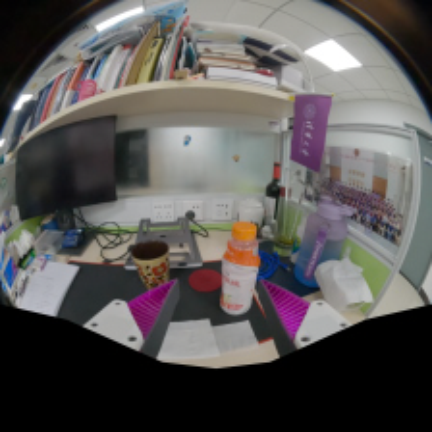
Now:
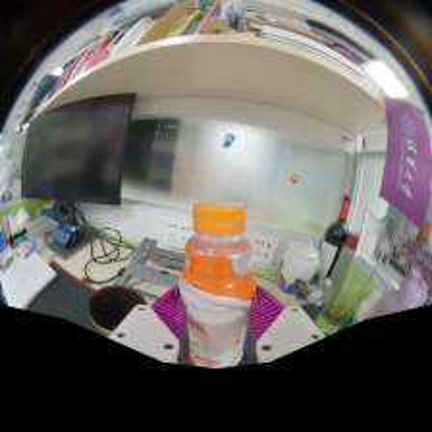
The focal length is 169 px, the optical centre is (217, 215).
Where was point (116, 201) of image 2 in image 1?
[114, 198]
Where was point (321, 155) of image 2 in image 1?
[254, 138]
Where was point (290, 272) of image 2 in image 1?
[245, 219]
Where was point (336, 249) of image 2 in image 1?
[275, 200]
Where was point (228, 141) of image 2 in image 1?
[186, 141]
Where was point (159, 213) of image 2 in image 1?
[146, 200]
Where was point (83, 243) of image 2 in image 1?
[89, 240]
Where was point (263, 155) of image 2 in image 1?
[211, 146]
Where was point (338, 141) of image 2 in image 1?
[266, 126]
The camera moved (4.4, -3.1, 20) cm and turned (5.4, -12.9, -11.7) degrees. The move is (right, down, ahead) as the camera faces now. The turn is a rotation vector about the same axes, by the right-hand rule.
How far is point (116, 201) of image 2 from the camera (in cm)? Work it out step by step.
In image 1: (114, 198)
Lens distortion: too large to triangulate
Depth ~ 40.8 cm
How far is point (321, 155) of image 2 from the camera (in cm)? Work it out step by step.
In image 1: (254, 138)
Lens distortion: too large to triangulate
Depth ~ 38.6 cm
